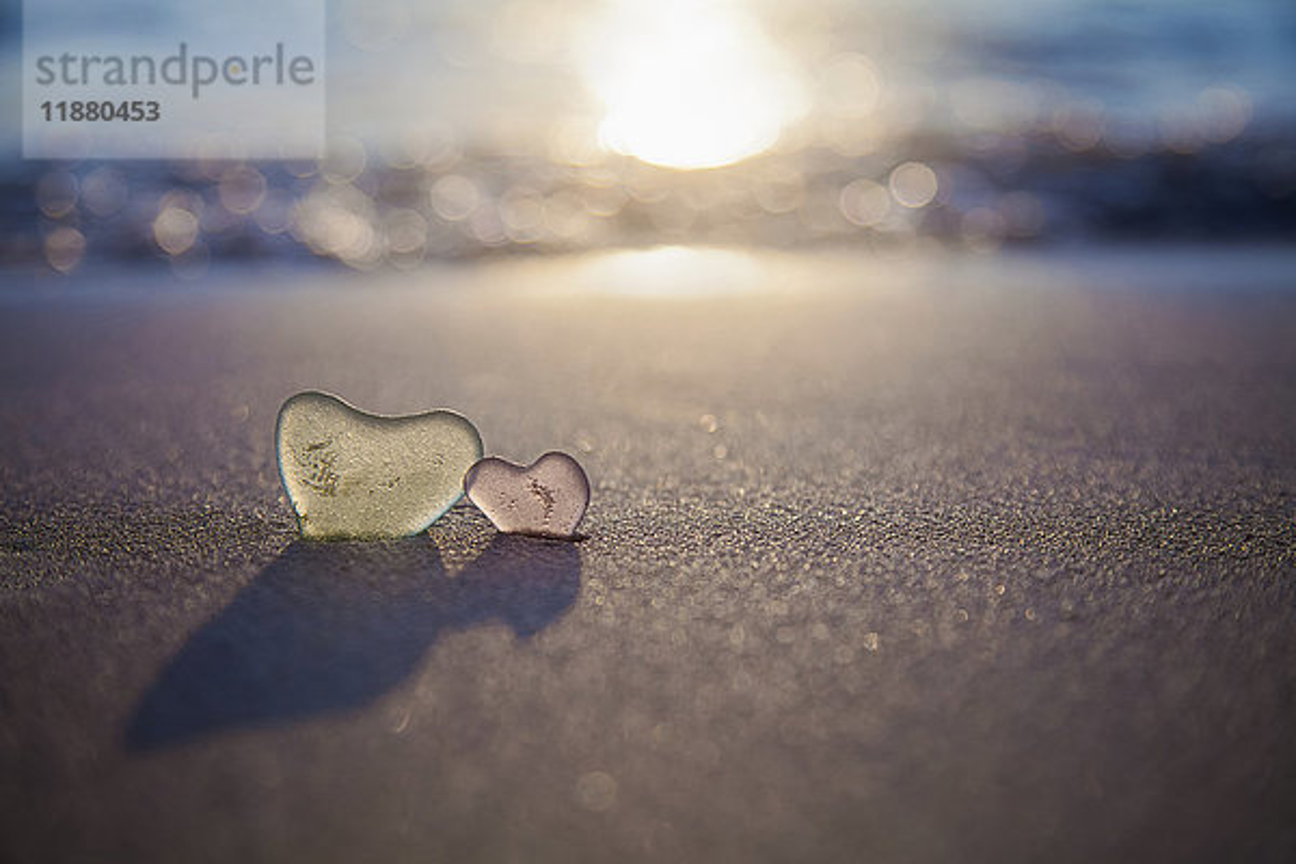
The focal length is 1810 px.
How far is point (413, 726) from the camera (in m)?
0.17
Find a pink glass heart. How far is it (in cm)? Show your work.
Location: (530, 495)
Edges: (465, 487), (588, 502)
Apparent size = √((588 - 465)² + (502 - 487)²) = 124 px
Real size ≈ 1.5 cm
Distance from the camera = focal length · real size / apparent size = 1810 · 1.5 / 124 = 21.9 cm
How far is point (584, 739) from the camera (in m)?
0.17
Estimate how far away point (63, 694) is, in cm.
18.0
